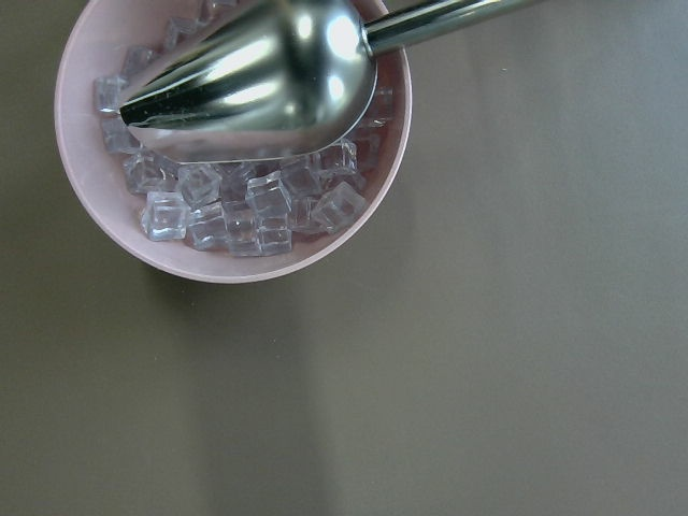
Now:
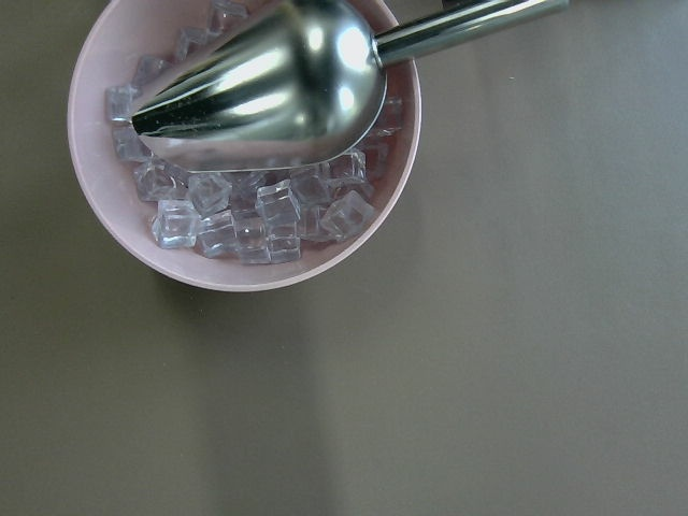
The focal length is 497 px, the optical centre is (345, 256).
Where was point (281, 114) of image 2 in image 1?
[270, 104]
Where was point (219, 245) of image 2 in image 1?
[210, 237]
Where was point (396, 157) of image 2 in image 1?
[387, 148]
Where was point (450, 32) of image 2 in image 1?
[441, 20]
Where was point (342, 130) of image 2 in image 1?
[332, 120]
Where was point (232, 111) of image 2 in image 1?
[222, 101]
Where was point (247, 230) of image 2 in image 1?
[238, 222]
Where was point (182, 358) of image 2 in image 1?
[173, 352]
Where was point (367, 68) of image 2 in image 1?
[356, 57]
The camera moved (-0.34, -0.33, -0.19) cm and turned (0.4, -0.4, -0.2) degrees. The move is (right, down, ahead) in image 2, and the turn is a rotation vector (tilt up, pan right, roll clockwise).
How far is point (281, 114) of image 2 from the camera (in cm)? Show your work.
Same point in image 1: (270, 104)
Lens distortion: small
With the camera's turn undone = (270, 104) rotated by (-0.4, 0.4, 0.2) degrees = (274, 108)
Disparity in x = 274 − 281 = -7 px, too small to triangulate
Depth ≈ 28.1 cm
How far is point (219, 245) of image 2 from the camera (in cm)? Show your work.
Same point in image 1: (210, 237)
Lens distortion: small
With the camera's turn undone = (210, 237) rotated by (-0.4, 0.4, 0.2) degrees = (214, 240)
Disparity in x = 214 − 219 = -5 px, too small to triangulate
Depth ≈ 33.3 cm
